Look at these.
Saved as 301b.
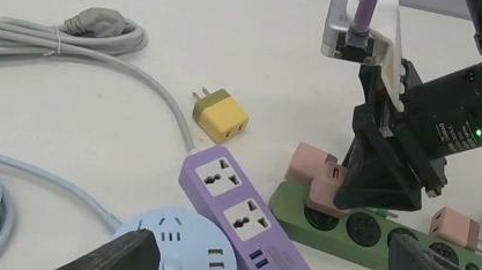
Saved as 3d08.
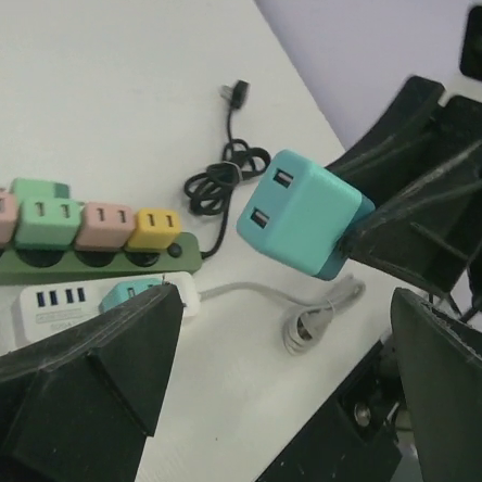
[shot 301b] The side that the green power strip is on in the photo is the right.
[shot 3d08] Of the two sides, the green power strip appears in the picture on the left.
